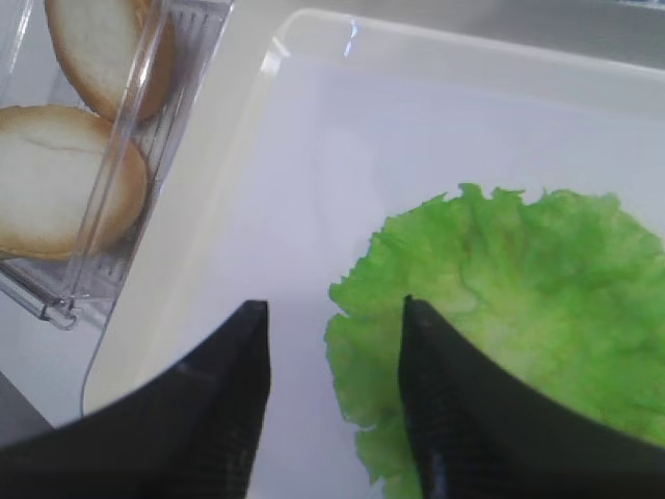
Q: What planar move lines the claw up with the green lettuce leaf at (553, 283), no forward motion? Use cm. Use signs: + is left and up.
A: (-6.9, 0.1)
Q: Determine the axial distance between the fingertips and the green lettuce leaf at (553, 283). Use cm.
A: 4.4
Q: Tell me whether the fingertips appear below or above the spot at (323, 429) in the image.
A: above
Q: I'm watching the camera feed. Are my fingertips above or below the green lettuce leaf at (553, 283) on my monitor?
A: below
